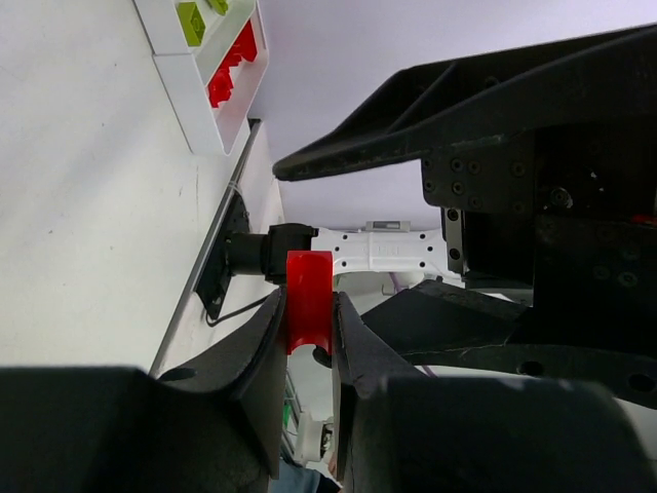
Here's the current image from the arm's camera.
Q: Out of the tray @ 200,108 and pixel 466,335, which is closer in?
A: In the depth comparison of the tray @ 200,108 and pixel 466,335, the closer one is pixel 466,335.
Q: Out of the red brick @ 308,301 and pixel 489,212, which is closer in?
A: In the depth comparison of the red brick @ 308,301 and pixel 489,212, the closer one is the red brick @ 308,301.
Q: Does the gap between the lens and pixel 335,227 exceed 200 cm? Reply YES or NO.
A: NO
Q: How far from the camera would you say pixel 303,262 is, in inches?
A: The z-distance from the camera to pixel 303,262 is 5.4 in.
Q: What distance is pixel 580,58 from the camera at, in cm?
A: The estimated depth of pixel 580,58 from the camera is 10.0 cm.
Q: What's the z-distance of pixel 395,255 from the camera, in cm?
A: Pixel 395,255 has a depth from the camera of 50.4 cm.
